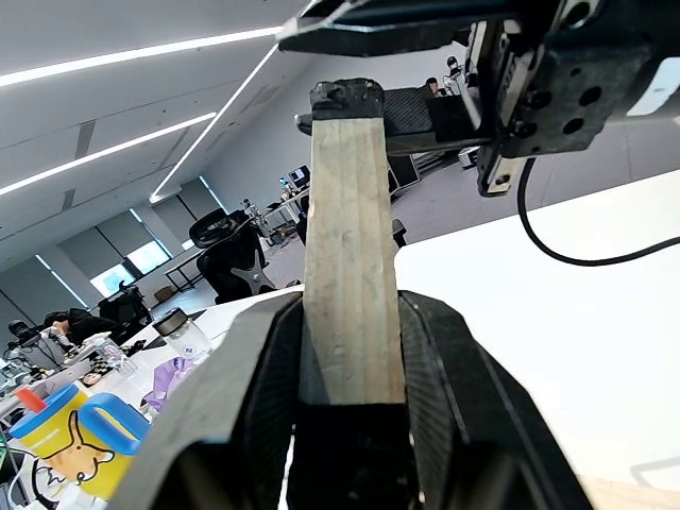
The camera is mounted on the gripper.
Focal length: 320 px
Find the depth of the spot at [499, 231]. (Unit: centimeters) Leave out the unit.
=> 61
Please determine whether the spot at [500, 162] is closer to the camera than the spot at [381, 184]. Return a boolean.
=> False
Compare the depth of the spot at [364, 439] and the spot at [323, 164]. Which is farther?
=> spot at [323, 164]
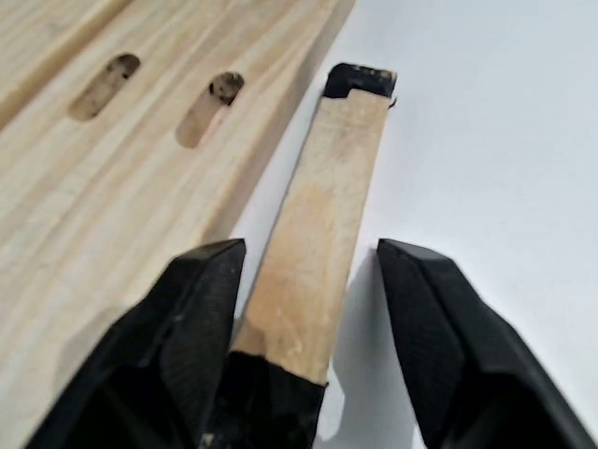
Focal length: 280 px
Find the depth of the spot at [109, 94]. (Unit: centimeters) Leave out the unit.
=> 12
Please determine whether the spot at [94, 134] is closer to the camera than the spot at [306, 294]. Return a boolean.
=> False
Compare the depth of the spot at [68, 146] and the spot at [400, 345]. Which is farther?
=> spot at [68, 146]
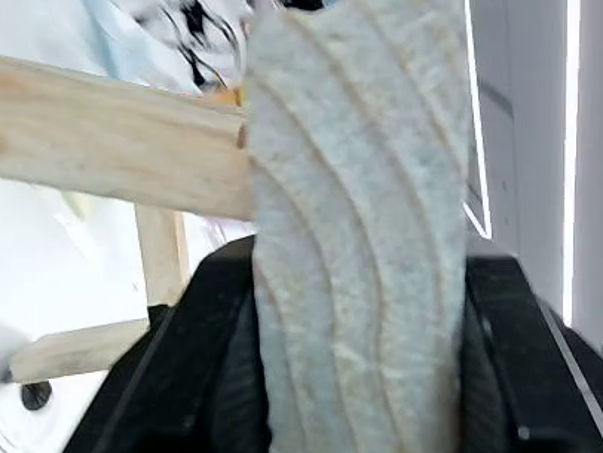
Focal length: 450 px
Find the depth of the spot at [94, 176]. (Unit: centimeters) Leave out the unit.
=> 10
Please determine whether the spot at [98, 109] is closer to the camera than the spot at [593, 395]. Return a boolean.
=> False
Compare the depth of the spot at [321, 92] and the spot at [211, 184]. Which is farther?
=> spot at [211, 184]
